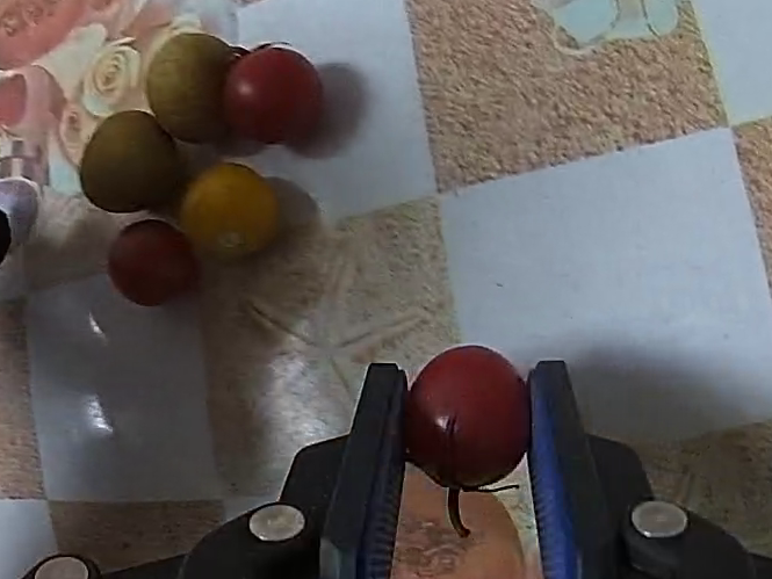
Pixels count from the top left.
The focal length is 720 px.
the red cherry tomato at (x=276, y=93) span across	0.9 inches
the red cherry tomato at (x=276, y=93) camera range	6.1 inches
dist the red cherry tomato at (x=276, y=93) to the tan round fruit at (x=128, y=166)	1.6 inches
